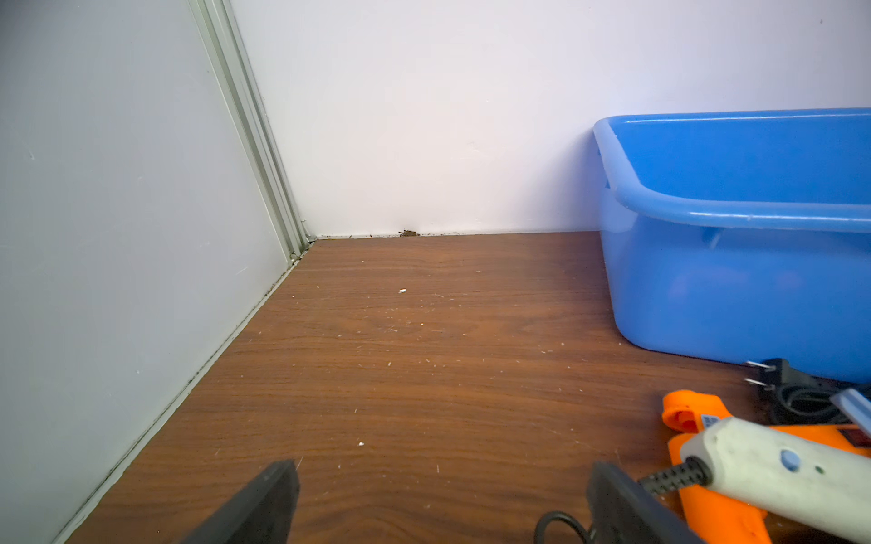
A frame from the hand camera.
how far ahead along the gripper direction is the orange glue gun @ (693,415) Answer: 7.5cm.
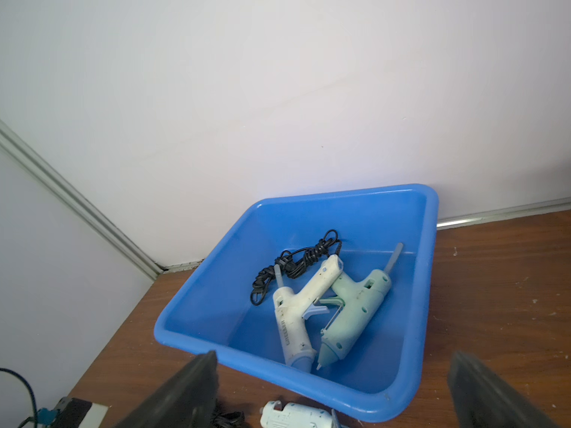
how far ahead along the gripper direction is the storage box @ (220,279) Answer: 33.0cm.
